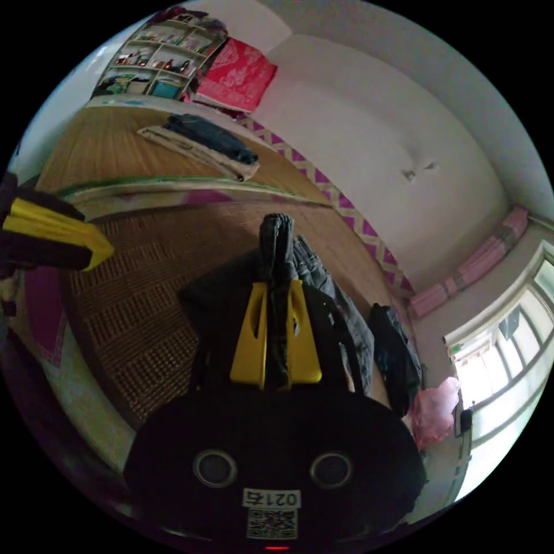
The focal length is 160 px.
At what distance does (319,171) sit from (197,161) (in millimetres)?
1728

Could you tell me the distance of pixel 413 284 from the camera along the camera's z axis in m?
1.704

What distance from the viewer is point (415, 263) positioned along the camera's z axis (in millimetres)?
1617

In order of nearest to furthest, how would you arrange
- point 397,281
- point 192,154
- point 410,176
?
point 192,154 → point 410,176 → point 397,281

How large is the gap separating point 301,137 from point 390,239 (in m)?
1.694

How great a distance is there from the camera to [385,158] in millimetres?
1318

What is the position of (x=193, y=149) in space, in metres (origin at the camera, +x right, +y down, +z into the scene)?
(-0.303, -0.459, 0.412)

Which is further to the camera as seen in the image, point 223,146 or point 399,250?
point 399,250

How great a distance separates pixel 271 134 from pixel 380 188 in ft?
5.237

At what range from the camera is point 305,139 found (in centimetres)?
159.0

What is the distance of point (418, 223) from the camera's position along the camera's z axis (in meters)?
1.443

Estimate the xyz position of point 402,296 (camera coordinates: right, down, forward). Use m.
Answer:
(1.635, 0.202, 1.809)

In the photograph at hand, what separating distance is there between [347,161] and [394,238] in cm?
107.4

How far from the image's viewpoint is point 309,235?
0.734m

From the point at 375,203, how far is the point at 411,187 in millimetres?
512

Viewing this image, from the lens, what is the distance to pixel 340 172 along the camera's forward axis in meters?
1.616

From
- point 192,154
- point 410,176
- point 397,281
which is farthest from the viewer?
point 397,281

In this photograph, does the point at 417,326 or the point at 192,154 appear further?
the point at 417,326

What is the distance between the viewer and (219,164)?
474 mm

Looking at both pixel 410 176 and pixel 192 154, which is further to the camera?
pixel 410 176

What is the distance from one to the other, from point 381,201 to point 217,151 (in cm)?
184.7

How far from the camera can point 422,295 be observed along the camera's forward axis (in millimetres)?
1471

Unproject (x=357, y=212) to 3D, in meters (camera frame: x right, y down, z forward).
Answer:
(0.923, -0.811, 1.712)
